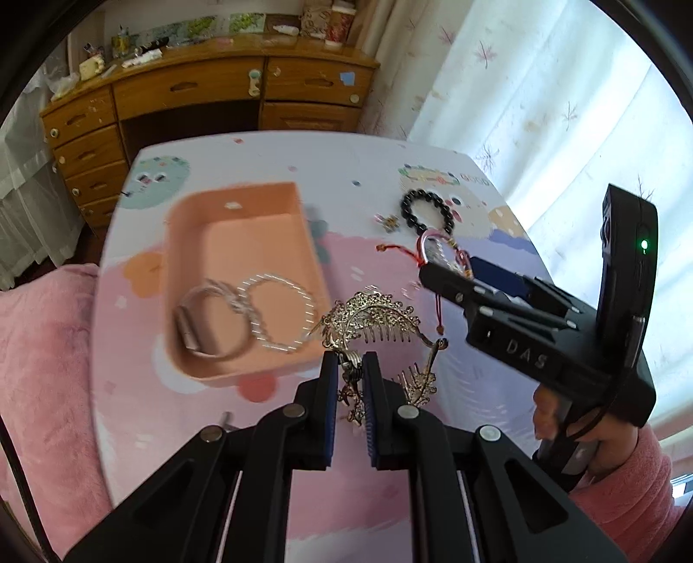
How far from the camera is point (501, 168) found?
0.44 metres

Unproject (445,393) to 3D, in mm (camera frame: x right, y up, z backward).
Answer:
(100, -98, -239)

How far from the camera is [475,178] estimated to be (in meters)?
0.46

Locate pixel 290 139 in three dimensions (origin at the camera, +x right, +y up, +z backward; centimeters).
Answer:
(-8.7, 24.6, -36.7)

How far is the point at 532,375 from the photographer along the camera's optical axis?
100 mm

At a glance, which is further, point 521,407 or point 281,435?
point 521,407

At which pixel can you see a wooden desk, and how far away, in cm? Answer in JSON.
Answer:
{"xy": [208, 87], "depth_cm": 52.5}

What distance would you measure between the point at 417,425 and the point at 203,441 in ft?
0.21

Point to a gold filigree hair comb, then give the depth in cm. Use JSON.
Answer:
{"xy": [373, 314], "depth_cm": 14.1}

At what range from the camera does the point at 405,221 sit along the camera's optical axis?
0.34 m

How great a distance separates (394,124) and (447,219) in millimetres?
470

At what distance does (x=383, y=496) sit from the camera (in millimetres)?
180

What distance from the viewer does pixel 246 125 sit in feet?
2.29

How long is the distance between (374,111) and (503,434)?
2.988 ft

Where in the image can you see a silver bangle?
(204,321)

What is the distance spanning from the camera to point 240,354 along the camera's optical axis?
0.21m

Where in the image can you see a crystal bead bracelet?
(277, 316)

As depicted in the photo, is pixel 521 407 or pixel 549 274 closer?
pixel 521 407

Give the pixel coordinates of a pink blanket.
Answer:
(39, 347)

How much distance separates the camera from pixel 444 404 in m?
0.23

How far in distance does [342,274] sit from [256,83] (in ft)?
2.36

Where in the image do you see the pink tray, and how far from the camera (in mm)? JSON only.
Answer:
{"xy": [243, 208], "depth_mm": 257}
